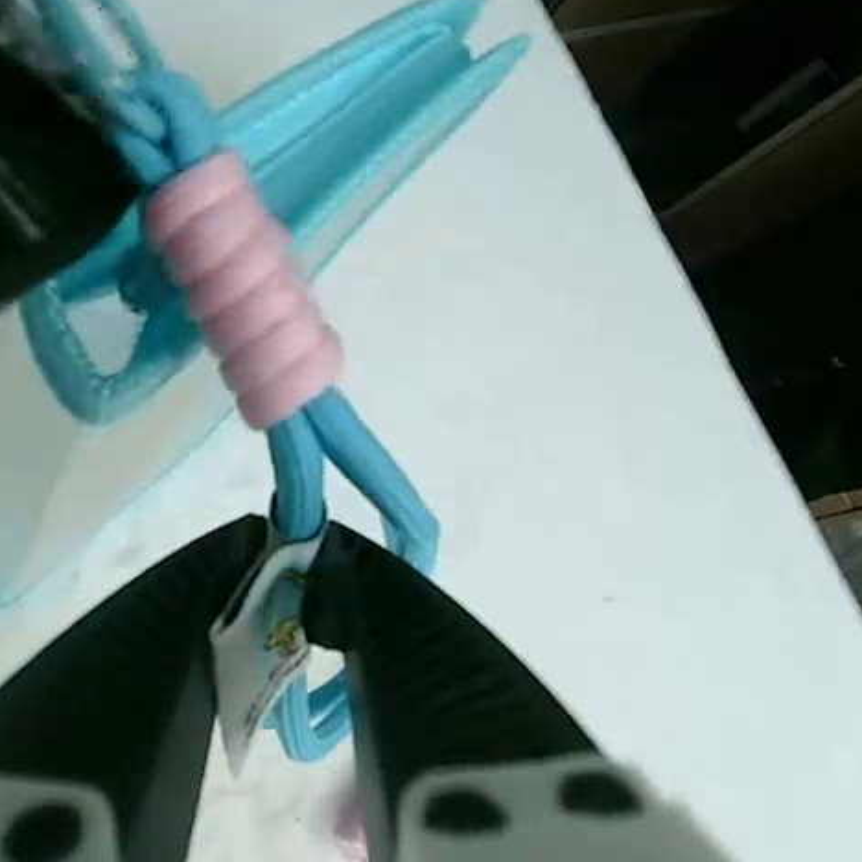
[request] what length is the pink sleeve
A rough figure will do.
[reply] 3 cm
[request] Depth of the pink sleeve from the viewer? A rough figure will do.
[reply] 11 cm
